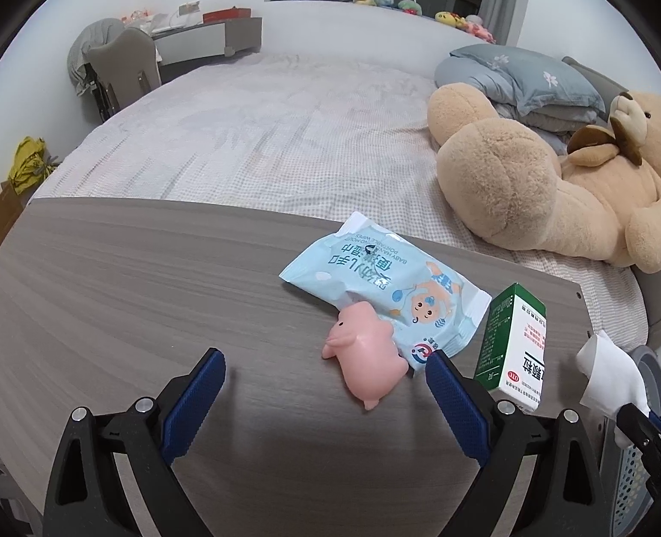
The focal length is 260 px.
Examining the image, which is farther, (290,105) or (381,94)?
(381,94)

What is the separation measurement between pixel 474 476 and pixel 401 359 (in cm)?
9.1

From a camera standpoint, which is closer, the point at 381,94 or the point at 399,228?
the point at 399,228

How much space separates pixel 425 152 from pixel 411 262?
1.522ft

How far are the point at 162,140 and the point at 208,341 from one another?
543mm

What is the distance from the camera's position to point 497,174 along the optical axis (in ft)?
0.780

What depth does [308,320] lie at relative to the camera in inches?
5.85

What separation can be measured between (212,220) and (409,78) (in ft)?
4.369

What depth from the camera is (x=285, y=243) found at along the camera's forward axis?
0.591 feet

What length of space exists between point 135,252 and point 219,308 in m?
0.093

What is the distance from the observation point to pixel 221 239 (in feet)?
0.581

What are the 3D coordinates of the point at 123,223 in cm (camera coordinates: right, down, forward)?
(-18.4, -4.2, 17.8)

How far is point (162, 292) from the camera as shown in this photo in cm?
14.7

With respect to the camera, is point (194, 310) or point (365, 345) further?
point (194, 310)

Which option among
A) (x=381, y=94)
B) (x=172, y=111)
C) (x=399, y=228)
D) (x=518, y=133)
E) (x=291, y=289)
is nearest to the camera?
(x=291, y=289)

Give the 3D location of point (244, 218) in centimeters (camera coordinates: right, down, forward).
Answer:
(-6.5, -3.8, 19.1)

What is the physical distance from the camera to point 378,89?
78.0cm

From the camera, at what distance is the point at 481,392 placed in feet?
0.247

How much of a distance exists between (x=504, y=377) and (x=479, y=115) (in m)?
0.520

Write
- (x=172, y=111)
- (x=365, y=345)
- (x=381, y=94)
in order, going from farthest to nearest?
(x=381, y=94) > (x=172, y=111) > (x=365, y=345)

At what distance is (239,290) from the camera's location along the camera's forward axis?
155mm

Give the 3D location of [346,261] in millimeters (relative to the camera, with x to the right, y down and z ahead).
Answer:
(9, -4, 140)

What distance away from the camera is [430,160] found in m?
0.479
